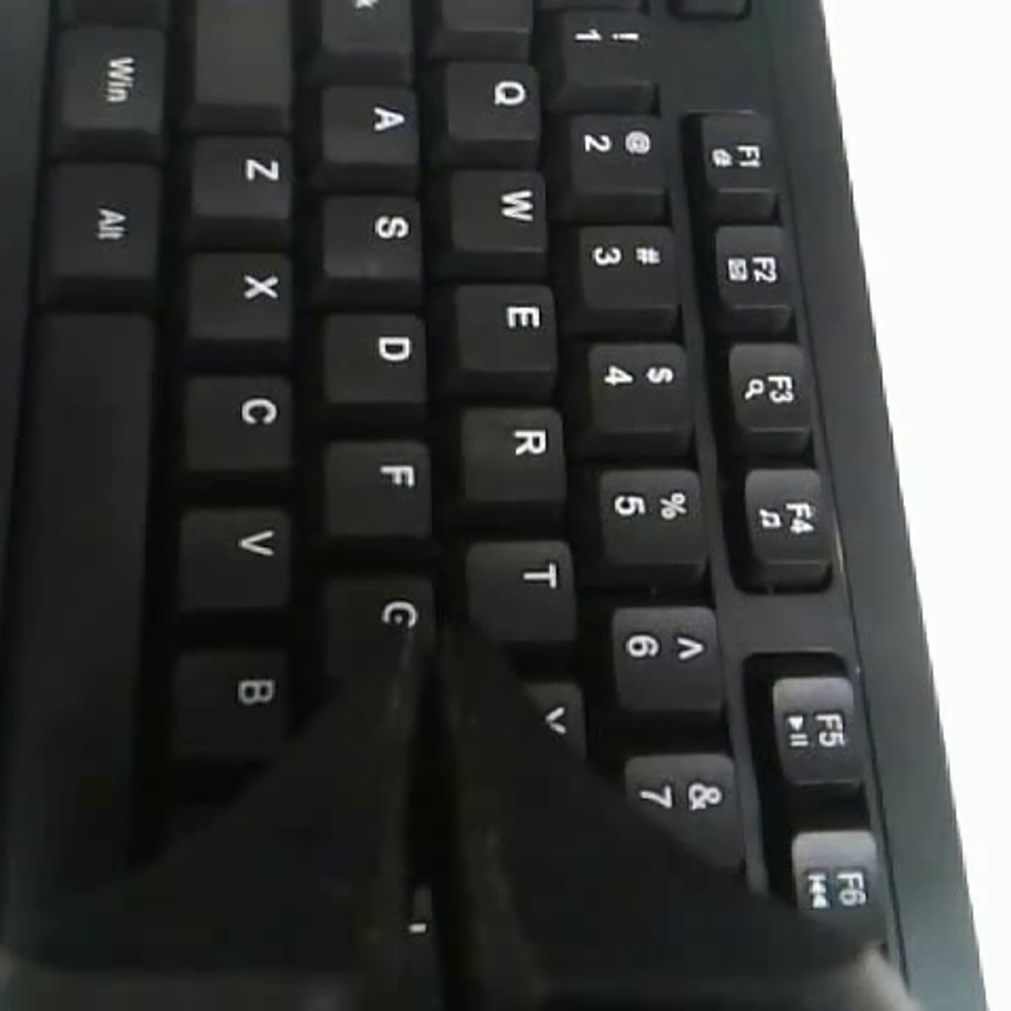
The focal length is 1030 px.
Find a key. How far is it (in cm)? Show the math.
Position in the image: (100, 241)
Opposite edges: (97, 307), (103, 168)
Size in pixels = √((103 - 97)² + (307 - 168)²) = 139 px
Physical size ≈ 2.1 cm
Distance from the camera = focal length · physical size / size in pixels = 1030 · 2.1 / 139 = 15.6 cm
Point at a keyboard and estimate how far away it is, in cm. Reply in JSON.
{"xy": [342, 325], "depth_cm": 14.8}
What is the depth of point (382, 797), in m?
0.078
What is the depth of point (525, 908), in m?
0.060
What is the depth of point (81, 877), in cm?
12.6
